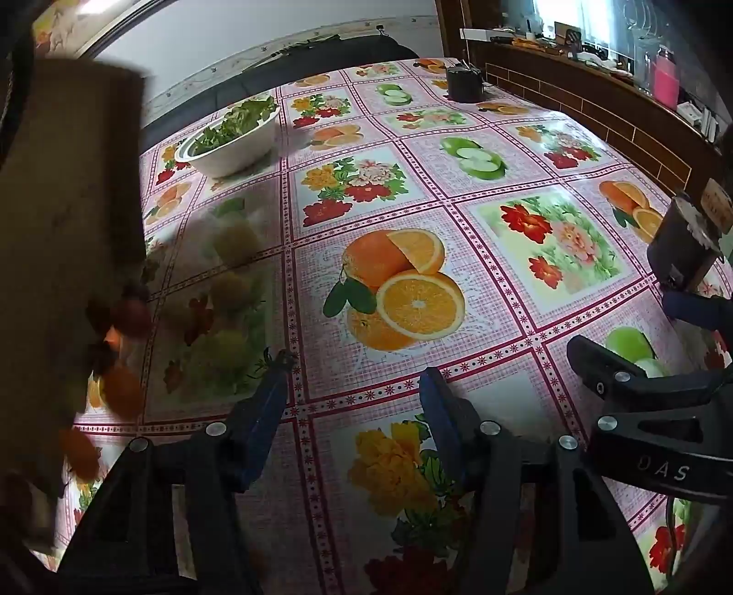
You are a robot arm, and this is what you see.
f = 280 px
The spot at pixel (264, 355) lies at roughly 152 mm from the camera.
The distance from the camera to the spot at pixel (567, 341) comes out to 116 mm.
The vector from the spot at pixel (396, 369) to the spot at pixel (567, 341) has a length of 94 mm.
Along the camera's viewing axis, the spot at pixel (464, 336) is 133 mm out.
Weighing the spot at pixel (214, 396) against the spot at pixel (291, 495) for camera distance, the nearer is the spot at pixel (291, 495).
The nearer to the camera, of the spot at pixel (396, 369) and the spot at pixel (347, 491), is the spot at pixel (347, 491).
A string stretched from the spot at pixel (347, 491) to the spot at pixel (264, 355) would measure 86 mm.
